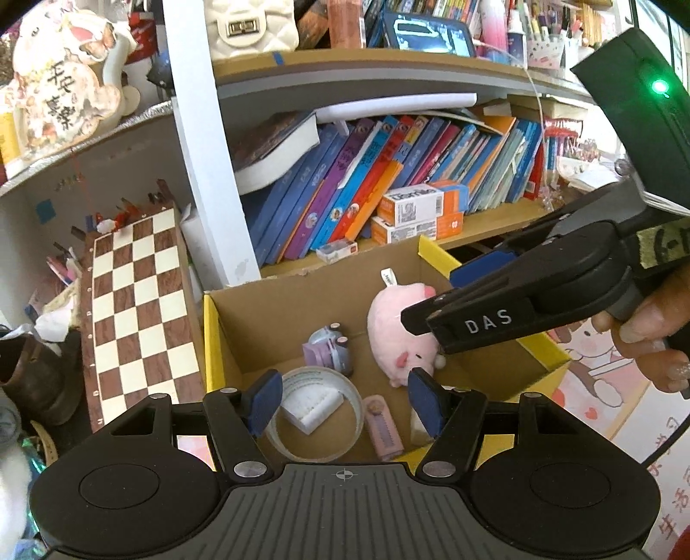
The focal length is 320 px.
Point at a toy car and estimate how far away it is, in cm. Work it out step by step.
Pixel: (330, 349)
Endpoints: (303, 354), (348, 348)
Span in pixels = √((348 - 303)² + (354 - 348)²) = 45 px
Physical span ≈ 4.7 cm
Depth = focal length × physical span / span in pixels = 320 × 4.7 / 45 = 33.4 cm
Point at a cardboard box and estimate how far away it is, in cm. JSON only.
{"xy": [276, 310], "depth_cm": 32.4}
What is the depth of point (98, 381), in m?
0.258
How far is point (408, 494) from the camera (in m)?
0.052
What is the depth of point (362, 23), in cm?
28.4
